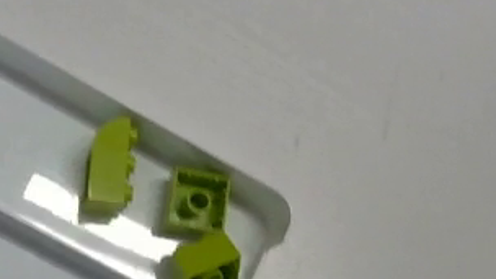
### Let me know whether the yellow-green lego near (110, 162) exceeds 39 mm in width. True or false?
False

### how long the yellow-green lego near (110, 162) is? Use mm. Tell me briefly.
Probably 55 mm.

